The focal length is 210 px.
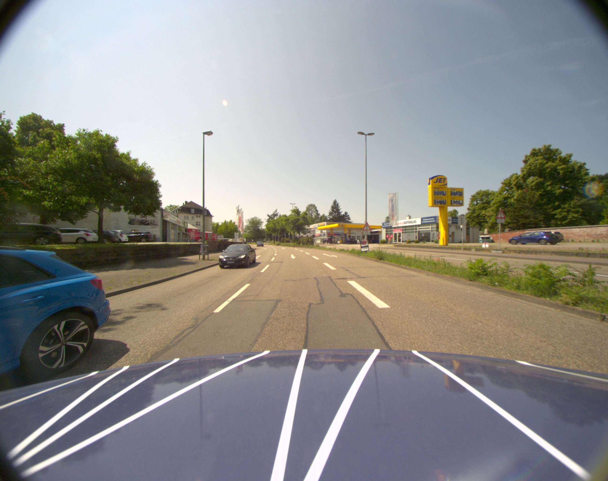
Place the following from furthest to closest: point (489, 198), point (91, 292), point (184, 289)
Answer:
point (489, 198)
point (184, 289)
point (91, 292)

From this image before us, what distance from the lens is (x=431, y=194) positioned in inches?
943

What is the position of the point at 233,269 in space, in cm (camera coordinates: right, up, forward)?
(-416, -157, 1235)

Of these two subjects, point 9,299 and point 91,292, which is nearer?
point 9,299

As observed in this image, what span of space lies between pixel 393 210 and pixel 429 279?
84.6ft

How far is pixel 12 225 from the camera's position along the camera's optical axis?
9001 mm

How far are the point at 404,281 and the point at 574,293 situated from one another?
406 centimetres

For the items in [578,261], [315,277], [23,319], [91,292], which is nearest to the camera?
[23,319]

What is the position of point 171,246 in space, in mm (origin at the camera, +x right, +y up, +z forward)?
(-11482, -303, 18319)

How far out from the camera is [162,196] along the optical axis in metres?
17.8

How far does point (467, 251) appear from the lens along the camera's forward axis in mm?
20132

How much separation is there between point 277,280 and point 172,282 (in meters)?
4.49

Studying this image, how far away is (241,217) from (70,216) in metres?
24.6

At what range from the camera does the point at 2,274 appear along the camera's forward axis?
2.32 m

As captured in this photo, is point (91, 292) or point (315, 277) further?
point (315, 277)

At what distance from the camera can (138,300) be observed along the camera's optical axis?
6342mm

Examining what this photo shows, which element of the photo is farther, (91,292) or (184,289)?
(184,289)

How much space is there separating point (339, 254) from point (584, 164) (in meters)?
50.7

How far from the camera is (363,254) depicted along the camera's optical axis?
1891 centimetres

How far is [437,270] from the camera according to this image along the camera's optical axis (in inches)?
350

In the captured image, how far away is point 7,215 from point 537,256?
94.5 feet

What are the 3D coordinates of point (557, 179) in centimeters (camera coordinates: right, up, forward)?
(4742, 1191, 4015)

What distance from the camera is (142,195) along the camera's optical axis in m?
15.4
